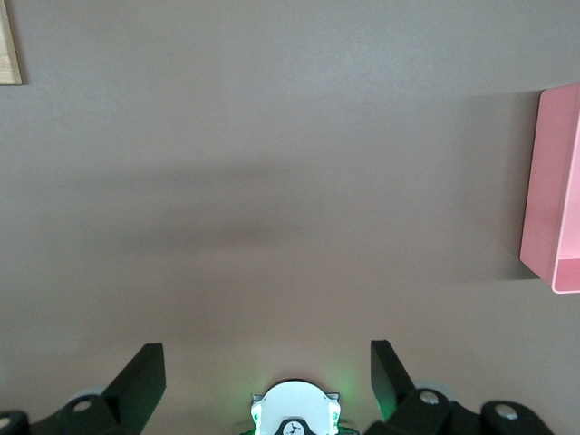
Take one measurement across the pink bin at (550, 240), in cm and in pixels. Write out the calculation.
Physical size ≈ 30.6 cm
Edges: (550, 89), (550, 284)
Size in the image = 284 − 89 = 195 px
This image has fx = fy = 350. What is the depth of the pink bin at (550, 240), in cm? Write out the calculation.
Distance = focal length × physical size ÷ size in the image = 350 × 30.6 ÷ 195 = 54.9 cm
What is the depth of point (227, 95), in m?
0.566
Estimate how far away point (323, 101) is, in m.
0.567
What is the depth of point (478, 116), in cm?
57.1
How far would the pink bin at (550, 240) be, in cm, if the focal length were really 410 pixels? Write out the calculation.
Distance = focal length × physical size ÷ size in the image = 410 × 30.6 ÷ 195 = 64.3 cm
